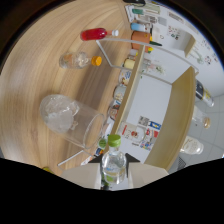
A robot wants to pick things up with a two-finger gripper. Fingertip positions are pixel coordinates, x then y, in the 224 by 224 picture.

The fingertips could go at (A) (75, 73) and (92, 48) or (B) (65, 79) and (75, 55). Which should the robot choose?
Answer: A

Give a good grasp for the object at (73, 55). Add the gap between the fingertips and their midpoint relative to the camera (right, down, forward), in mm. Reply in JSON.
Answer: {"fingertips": [[80, 69], [88, 51]], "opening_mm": 43, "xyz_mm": [-52, -99, 136]}

